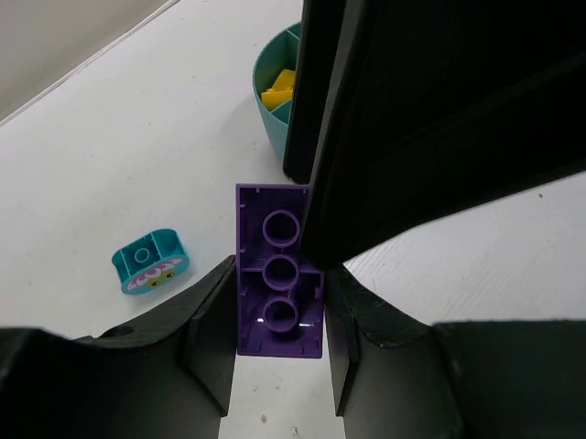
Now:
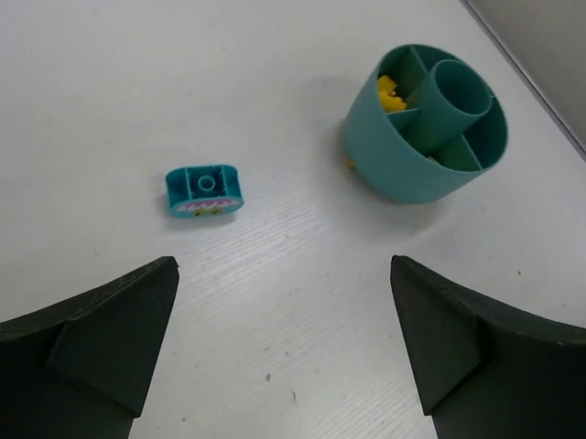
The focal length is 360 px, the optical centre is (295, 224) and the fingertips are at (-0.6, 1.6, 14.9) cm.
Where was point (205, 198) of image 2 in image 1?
[143, 269]
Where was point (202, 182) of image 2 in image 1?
[138, 255]
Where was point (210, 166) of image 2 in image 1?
[141, 239]
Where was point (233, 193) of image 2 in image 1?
[168, 253]
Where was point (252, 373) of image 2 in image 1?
[247, 419]
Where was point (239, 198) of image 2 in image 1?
[179, 254]
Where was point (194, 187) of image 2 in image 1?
[134, 263]
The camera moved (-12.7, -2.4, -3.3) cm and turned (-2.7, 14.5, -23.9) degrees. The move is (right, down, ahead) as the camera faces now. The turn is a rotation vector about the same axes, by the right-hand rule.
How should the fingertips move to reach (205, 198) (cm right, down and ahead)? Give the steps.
Same point in image 1: (143, 269)
Lens distortion: small
Corrected for the turn = (143, 269) rotated by (2.7, -14.5, 23.9) degrees = (20, 161)
Shift in x = 20 - 205 = -185 px
Pixels from centre = 20 - 295 = -275 px
Depth = (focal length * move right - pixels from centre * move ahead) / shift = (360 * (-12.7) - (-275) * (-3.3)) / (-185) = (-4572 - 907.5) / (-185) = -5479.5 / (-185) = 29.6 cm
Right of the camera = (x - centre x) * depth / focal length = (205 - 295) * 29.6 / 360 = -7.4 cm
Down from the camera = (y - centre y) * depth / focal length = (198 - 224) * 29.6 / 360 = -2.1 cm
From the fingertips = (right, down, depth) - fingertips = (-7.4, -2.1, 29.6) - (-0.6, 1.6, 14.9) = (-6.8, -3.7, 14.7) cm
Between the fingers? no
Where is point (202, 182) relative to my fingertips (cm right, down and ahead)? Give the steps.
Same point in image 1: (138, 255)
Lens distortion: small
Corrected for the turn = (138, 255) rotated by (2.7, -14.5, 23.9) degrees = (20, 144)
Shift in x = 20 - 202 = -182 px
Pixels from centre = 20 - 295 = -275 px
Depth = (focal length * move right - pixels from centre * move ahead) / shift = (360 * (-12.7) - (-275) * (-3.3)) / (-182) = (-4572 - 907.5) / (-182) = -5479.5 / (-182) = 30.1 cm
Right of the camera = (x - centre x) * depth / focal length = (202 - 295) * 30.1 / 360 = -7.8 cm
Down from the camera = (y - centre y) * depth / focal length = (182 - 224) * 30.1 / 360 = -3.5 cm
From the fingertips = (right, down, depth) - fingertips = (-7.8, -3.5, 30.1) - (-0.6, 1.6, 14.9) = (-7.2, -5.1, 15.2) cm
Between the fingers? no
